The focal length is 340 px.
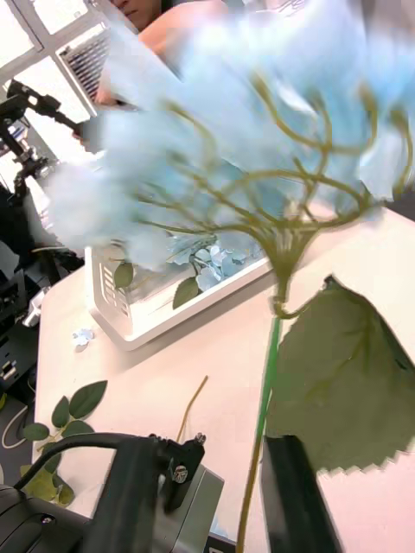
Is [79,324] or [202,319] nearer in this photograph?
[202,319]

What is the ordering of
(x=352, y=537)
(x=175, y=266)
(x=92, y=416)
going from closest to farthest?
(x=352, y=537), (x=92, y=416), (x=175, y=266)

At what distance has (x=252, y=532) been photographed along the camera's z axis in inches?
13.96

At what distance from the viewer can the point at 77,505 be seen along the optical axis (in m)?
0.461

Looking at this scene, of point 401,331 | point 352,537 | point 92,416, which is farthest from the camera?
point 92,416

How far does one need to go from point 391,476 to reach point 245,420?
0.557ft

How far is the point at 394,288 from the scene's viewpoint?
0.477 meters

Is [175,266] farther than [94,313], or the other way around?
[175,266]

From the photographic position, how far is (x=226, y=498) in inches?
15.17

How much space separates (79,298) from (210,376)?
0.453 m

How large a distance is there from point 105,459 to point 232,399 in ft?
0.678

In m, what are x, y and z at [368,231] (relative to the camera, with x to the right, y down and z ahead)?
(0.279, -0.079, 0.570)

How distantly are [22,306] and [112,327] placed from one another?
197.9 centimetres

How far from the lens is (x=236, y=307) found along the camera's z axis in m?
0.583

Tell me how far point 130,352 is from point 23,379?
57.43 inches

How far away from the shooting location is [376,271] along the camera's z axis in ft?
1.668

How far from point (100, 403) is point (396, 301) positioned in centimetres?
48.4

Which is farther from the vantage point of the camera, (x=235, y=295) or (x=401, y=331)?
(x=235, y=295)

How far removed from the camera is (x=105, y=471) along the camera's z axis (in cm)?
47.8

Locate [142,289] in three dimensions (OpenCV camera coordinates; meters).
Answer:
(-0.128, 0.026, 0.719)

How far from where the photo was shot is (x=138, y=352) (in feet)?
2.010

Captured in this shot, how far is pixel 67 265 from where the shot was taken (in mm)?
1125

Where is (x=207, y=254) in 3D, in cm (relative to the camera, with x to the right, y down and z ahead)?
(0.7, -4.1, 60.5)
